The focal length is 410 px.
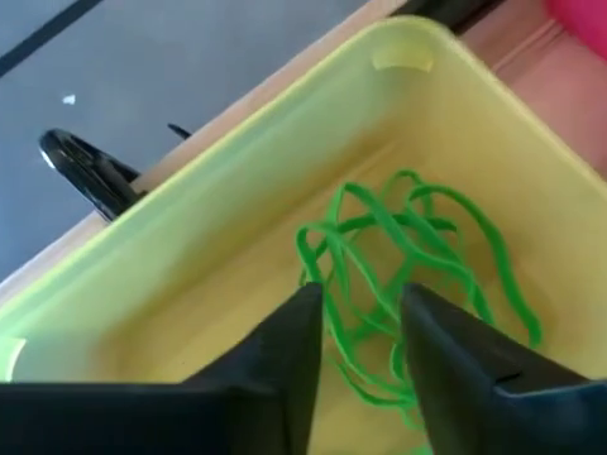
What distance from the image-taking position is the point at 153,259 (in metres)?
0.156

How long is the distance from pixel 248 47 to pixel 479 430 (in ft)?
4.328

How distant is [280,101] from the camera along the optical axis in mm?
131

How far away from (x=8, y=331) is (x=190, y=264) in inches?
2.49

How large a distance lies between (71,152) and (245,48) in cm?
118.1

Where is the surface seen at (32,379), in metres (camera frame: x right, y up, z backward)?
(-0.095, -0.054, -0.148)

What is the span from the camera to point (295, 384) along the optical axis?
0.211 ft

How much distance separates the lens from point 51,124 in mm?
1330

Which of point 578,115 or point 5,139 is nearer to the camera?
point 578,115

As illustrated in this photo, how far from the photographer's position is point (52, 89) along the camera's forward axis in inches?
53.50

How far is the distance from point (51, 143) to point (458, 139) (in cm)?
16.1

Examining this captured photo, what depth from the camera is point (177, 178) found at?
13.3 cm

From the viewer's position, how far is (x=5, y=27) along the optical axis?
145.8 centimetres

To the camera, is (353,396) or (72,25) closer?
(353,396)

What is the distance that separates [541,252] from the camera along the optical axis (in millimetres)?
160

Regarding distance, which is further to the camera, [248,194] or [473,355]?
[248,194]

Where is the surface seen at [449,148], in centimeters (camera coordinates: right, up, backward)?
(5.9, 3.2, -16.2)

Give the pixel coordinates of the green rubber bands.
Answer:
[419,260]
